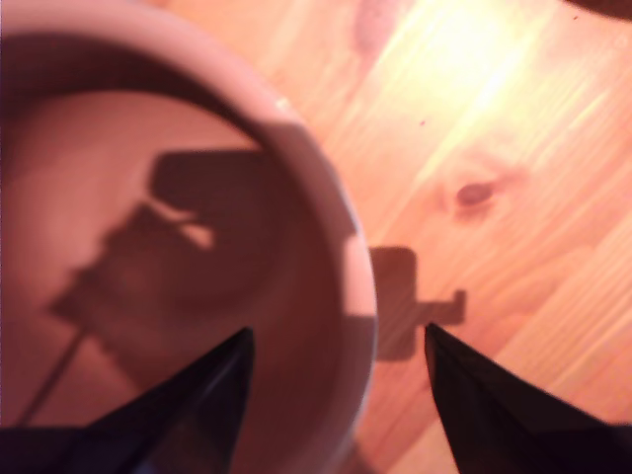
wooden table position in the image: (494, 148)
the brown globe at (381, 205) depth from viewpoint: no brown globe in view
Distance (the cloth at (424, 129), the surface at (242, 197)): cloth not found
